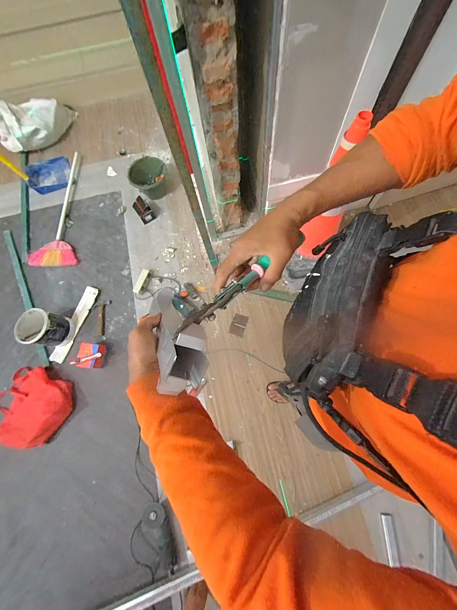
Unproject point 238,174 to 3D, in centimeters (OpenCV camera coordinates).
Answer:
(5.2, -66.0, 123.3)

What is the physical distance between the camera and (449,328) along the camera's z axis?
189 mm

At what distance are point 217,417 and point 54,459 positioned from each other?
0.88 meters

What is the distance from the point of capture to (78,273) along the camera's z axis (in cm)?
158.5

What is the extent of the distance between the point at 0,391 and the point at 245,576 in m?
1.77

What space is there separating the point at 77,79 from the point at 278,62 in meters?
1.86

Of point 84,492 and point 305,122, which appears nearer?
point 305,122

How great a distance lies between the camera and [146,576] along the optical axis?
1.09m

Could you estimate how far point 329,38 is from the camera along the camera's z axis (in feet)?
2.42

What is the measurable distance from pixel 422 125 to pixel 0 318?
2004 mm

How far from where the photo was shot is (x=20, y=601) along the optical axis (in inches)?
46.13

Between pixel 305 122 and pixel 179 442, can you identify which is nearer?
pixel 179 442

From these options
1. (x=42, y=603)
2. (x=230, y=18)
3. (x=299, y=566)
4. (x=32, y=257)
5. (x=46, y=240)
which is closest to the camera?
(x=299, y=566)

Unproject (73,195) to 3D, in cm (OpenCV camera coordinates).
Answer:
(-103.7, -73.8, 168.1)

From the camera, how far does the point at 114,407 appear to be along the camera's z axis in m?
1.37

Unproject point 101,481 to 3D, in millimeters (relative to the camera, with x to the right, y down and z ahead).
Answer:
(-644, 898, 1300)

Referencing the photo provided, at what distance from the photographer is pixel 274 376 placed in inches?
52.40

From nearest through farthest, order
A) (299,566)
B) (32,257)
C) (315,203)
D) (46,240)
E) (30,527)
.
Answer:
(299,566), (315,203), (30,527), (32,257), (46,240)

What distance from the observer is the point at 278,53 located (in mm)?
711

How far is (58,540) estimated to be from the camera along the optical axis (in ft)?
4.05

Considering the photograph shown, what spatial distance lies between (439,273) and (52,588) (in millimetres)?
1886

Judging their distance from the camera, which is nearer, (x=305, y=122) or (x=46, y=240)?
(x=305, y=122)

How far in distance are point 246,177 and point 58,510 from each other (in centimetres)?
204.7
